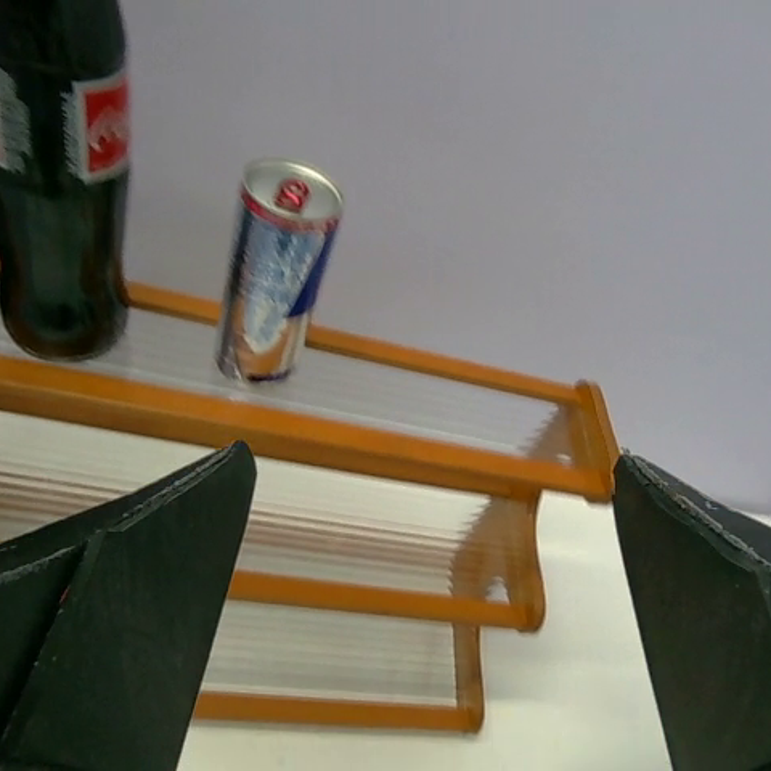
**fingertips—the shelf can at <278, 273> distance?**
about 8.4 inches

